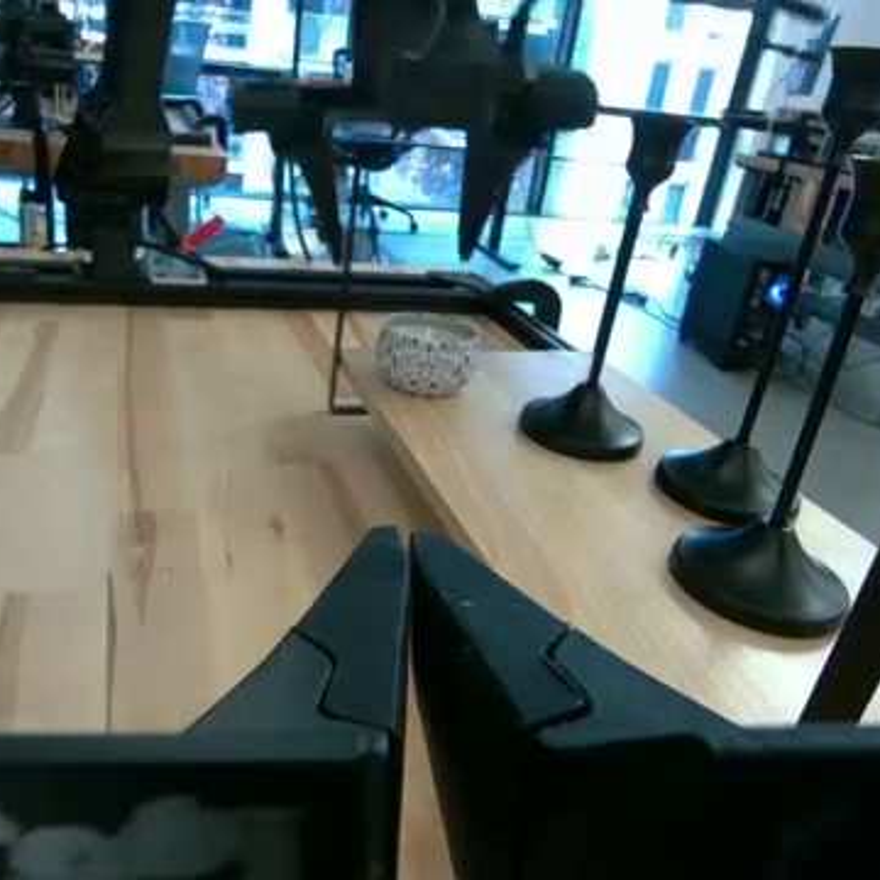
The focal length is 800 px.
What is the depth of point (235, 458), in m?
0.478
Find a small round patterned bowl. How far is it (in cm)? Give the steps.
Location: (426, 341)
Endpoints: (380, 347), (474, 363)
Span in the image = √((474 − 380)² + (363 − 347)²) = 95 px
Real span ≈ 5.7 cm
Distance = focal length × real span / span in the image = 800 × 5.7 / 95 = 48.0 cm
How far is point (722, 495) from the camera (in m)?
0.372
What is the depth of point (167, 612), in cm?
34.6
